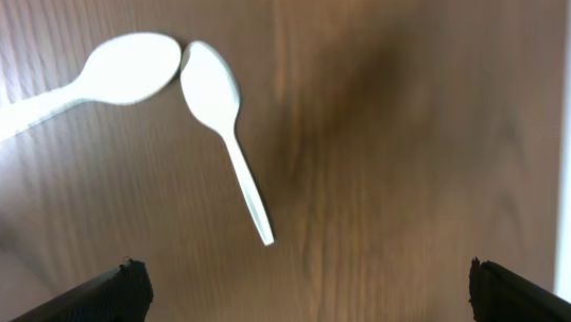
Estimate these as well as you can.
What's the depth of the surface at 416,166 in this frame?
Answer: 33.2 centimetres
is the surface at 424,151 further away than 20 centimetres from cam
Write 1 for yes and 0 for no.
Answer: 1
What's the depth of the surface at 552,134 in this frame?
Answer: 38.4 centimetres
